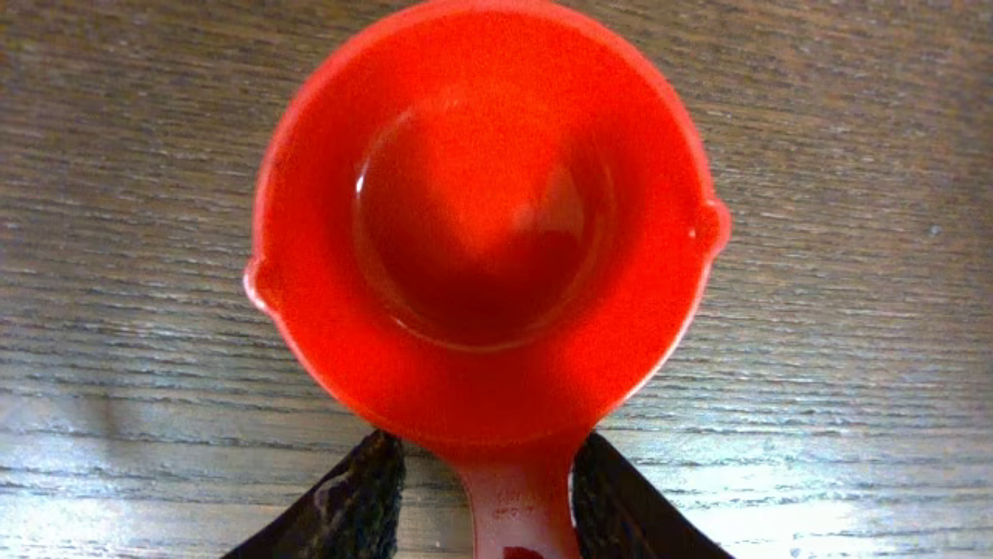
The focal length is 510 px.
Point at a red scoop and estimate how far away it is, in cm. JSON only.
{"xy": [494, 219], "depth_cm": 9.0}
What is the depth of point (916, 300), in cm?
10.5
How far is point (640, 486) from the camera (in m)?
0.072
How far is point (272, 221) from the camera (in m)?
0.064
